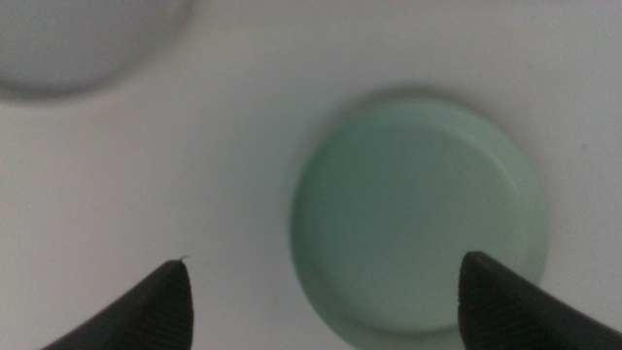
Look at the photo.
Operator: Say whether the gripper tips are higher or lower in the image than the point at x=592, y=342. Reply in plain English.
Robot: The gripper tips are higher in the image.
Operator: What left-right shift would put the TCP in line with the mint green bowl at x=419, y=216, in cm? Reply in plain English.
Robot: The sideways correction needed to align the end effector with the mint green bowl at x=419, y=216 is 7.4 centimeters right.
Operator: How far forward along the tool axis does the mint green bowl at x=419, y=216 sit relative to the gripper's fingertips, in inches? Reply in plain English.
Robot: Along the gripper's pointing direction, the mint green bowl at x=419, y=216 lies ahead of the fingertips by 7.3 inches.
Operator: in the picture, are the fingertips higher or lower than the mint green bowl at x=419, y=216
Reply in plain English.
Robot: In the picture, the fingertips appear lower than the mint green bowl at x=419, y=216.
